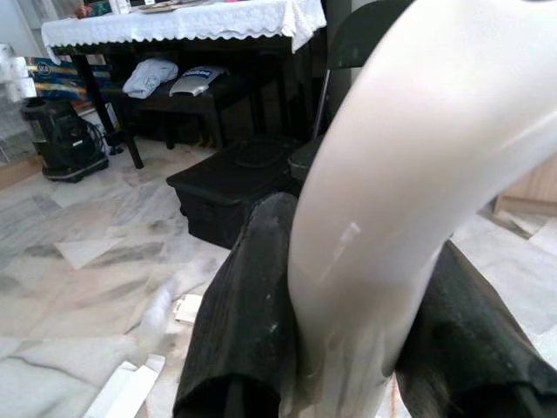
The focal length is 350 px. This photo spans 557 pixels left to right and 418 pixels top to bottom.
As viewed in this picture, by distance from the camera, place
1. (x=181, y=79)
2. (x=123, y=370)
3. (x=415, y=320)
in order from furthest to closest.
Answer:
1. (x=181, y=79)
2. (x=123, y=370)
3. (x=415, y=320)

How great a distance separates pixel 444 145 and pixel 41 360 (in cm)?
116.8

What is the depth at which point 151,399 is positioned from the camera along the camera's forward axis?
810mm

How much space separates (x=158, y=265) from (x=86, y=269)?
0.857 feet

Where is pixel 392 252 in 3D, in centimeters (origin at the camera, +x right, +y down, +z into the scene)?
(2.3, 1.0, 6.7)

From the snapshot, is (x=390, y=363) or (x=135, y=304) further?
(x=135, y=304)

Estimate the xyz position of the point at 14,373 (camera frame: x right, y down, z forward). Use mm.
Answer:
(-683, 455, 902)

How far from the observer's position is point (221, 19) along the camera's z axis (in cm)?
121.4

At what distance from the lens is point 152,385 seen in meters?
0.836

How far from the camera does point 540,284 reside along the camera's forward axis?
941 millimetres

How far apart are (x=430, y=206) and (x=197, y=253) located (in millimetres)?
1182

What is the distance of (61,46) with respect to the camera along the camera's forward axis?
163.7cm

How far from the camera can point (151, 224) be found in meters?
1.372

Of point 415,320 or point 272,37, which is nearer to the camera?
point 415,320

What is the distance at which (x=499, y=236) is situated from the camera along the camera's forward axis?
1104 mm

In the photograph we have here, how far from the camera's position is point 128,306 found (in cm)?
103.6

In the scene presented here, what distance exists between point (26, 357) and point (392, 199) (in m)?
1.195

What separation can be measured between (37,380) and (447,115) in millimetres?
1142

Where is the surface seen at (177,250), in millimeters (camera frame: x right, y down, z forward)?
(-351, 178, 1222)

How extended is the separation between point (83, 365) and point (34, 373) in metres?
0.128

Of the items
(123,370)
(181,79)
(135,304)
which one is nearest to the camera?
(123,370)

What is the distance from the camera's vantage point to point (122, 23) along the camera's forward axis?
1.415 m
